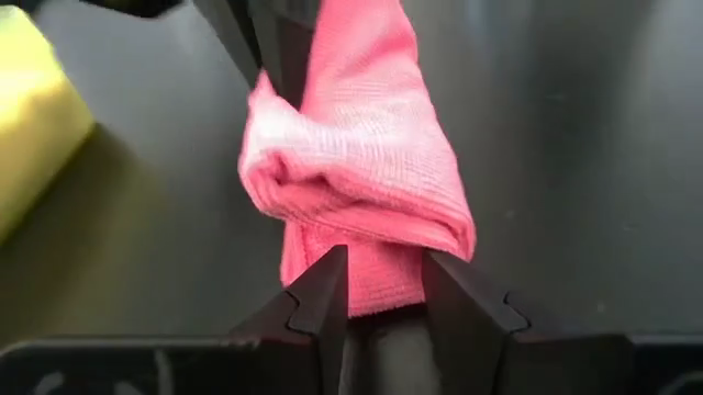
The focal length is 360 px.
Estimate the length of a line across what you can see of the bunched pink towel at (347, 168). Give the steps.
Real span ≈ 10.4 cm
Edge pixels: (310, 54), (394, 308)
Span in pixels = √((394 − 310)² + (308 − 54)²) = 268 px
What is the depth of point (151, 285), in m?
0.14
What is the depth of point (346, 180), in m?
0.11
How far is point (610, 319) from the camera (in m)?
0.11
